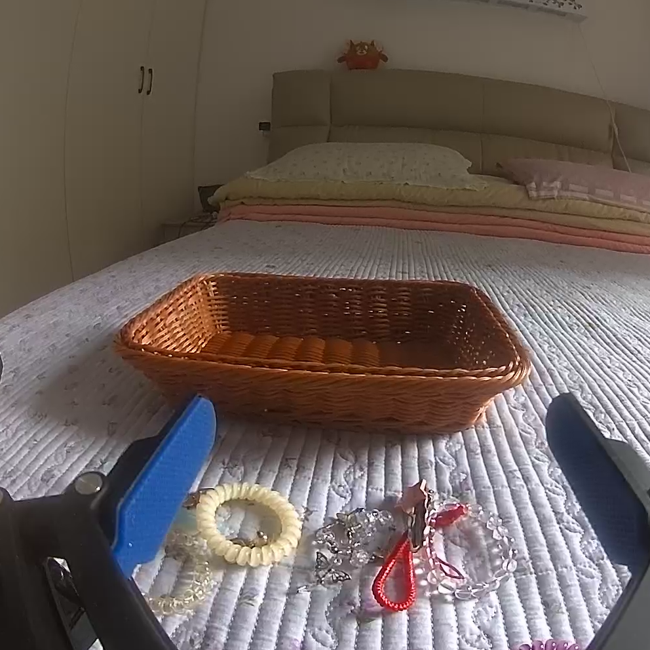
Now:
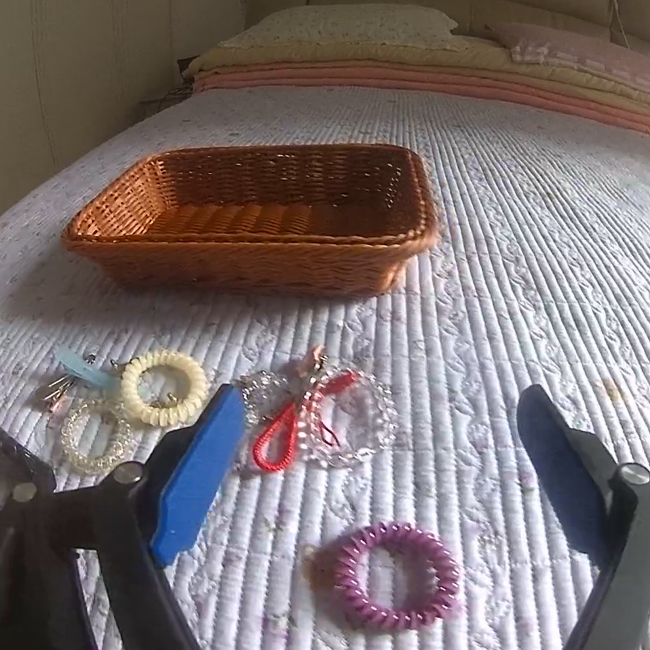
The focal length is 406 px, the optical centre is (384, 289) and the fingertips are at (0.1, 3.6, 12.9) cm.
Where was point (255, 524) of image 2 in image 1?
out of view
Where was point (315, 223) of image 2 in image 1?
[385, 360]
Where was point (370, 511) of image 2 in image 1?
[506, 637]
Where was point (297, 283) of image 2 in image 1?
[385, 418]
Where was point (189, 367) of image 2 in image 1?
[276, 503]
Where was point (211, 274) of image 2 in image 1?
[290, 406]
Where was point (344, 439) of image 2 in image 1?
[463, 571]
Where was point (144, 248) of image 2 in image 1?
[223, 370]
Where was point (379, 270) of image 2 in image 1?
[475, 404]
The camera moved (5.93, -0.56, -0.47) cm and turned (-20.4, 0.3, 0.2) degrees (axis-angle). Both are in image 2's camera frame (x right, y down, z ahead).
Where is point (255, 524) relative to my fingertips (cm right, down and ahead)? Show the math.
Same point in image 1: out of view, so can't triangulate
Depth by eye: about 15.8 cm
Right of the camera: about -6.0 cm
Down from the camera: about 10.9 cm
From the fingertips = (right, down, depth) - fingertips = (-6.0, 10.9, 15.8) - (0.1, 3.6, 12.9) = (-6.1, 7.3, 2.9) cm
Would closing now pinch that exact spot? no
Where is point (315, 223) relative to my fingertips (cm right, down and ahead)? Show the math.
Same point in image 1: (385, 360)
Lens distortion: small
With the camera's turn undone = (385, 360) rotated by (20.4, -0.3, -0.2) degrees = (383, 214)
Shift in x = 383 - 315 = 68 px
Pixels from centre = 383 - 384 = -1 px
Depth = (focal length * move right - pixels from centre * move ahead) / shift = (406 * 5.93 - (-1) * (-0.47)) / 68 = (2407.58 - 0.47) / 68 = 2407.11 / 68 = 35.4 cm
Right of the camera: about -6.2 cm
Down from the camera: about -5.8 cm
From the fingertips = (right, down, depth) - fingertips = (-6.2, -5.8, 35.4) - (0.1, 3.6, 12.9) = (-6.3, -9.4, 22.5) cm
Would closing now pinch that exact spot? no
